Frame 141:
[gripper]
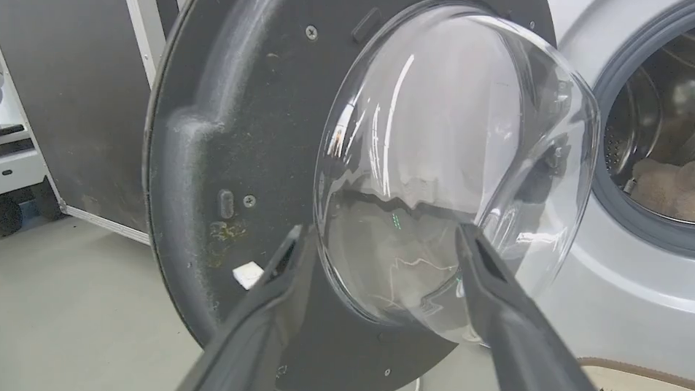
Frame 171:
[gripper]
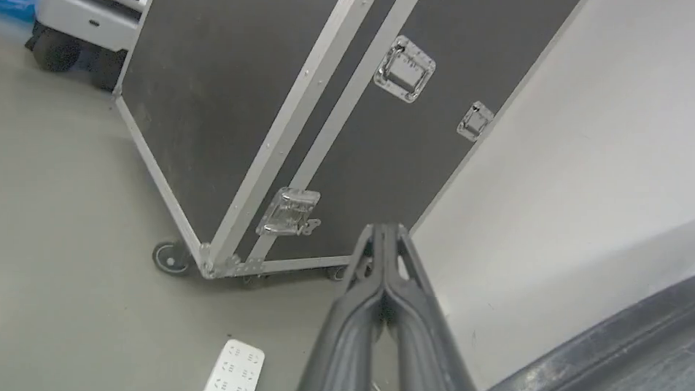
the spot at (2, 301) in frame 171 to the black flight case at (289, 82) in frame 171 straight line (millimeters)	666
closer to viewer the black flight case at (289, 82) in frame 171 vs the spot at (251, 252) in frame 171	black flight case at (289, 82) in frame 171
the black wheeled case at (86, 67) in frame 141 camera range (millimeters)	882
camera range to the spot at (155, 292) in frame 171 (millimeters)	885
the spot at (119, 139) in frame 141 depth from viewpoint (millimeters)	923
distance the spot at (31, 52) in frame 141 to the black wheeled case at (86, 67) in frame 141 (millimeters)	306
